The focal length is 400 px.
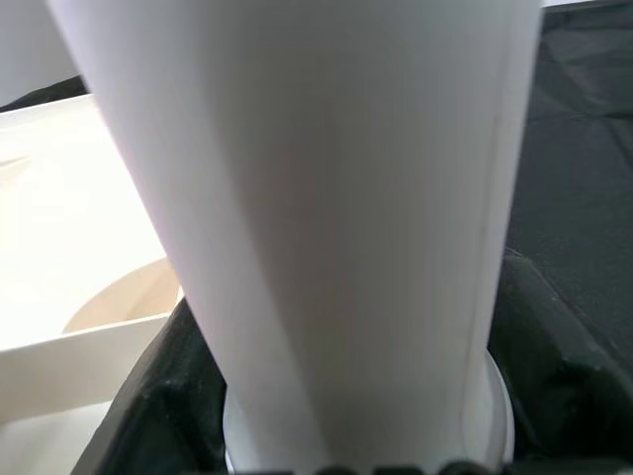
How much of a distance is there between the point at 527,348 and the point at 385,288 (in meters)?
0.024

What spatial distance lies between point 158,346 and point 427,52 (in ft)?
0.189

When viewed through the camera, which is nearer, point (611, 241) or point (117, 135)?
point (117, 135)

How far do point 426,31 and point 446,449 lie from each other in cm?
5.8

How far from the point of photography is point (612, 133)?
335 millimetres

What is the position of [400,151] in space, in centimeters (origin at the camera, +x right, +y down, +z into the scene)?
(1.0, -1.0, 4.8)

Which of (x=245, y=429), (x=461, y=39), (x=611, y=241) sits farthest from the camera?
(x=611, y=241)

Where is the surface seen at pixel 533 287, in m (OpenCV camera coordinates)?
(0.035, 0.009, 0.065)

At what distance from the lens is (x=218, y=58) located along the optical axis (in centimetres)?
4.2

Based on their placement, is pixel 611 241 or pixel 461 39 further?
pixel 611 241

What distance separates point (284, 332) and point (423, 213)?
2.7 cm

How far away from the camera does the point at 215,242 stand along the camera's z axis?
5.5 centimetres

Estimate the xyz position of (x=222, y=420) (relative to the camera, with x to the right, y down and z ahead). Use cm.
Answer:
(-1.5, 3.0, 6.4)

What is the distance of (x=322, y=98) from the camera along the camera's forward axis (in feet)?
0.144

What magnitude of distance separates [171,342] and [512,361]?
0.054 metres

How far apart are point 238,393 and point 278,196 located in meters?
0.033

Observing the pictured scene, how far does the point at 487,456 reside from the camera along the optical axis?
60 mm

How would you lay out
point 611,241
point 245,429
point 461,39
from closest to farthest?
point 461,39 → point 245,429 → point 611,241

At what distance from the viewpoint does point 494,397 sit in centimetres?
6.3

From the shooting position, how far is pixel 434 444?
60 millimetres

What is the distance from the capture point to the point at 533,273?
0.230ft

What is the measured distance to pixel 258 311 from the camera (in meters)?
0.059
